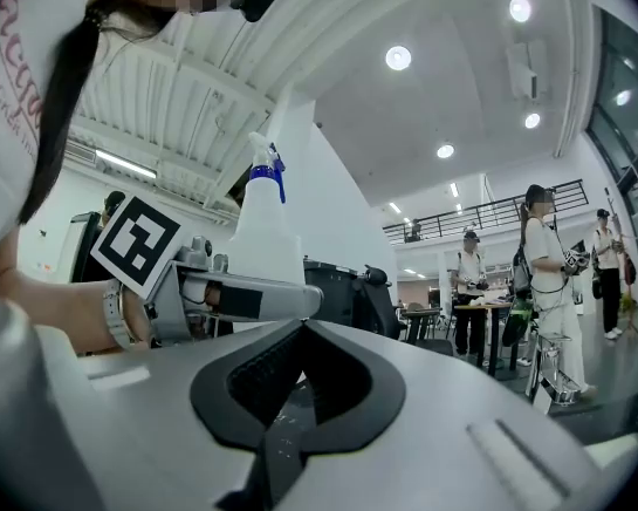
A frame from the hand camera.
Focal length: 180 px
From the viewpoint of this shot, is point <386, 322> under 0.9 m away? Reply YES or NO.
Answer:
NO
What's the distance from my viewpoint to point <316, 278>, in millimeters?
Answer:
Close to 1092 mm.
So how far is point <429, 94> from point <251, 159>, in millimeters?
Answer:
I get 4469 mm.
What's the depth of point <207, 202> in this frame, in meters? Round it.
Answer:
The depth is 2.84 m.
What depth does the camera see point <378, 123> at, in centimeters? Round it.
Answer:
401 cm or so.
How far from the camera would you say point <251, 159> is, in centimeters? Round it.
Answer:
The camera is 183 cm from point <251, 159>.
